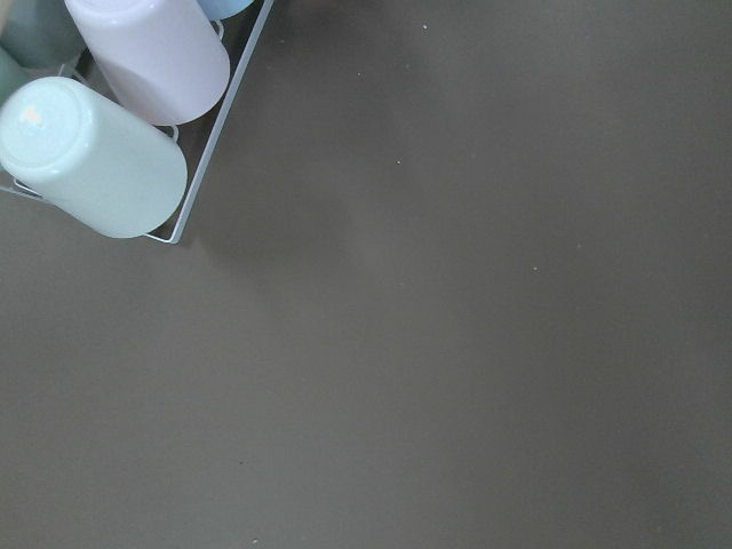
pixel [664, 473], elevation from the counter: 0.0 inches
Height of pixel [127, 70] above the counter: 5.1 inches
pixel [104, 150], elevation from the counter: 6.0 inches
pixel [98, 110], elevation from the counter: 6.2 inches
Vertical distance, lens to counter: 16.3 inches
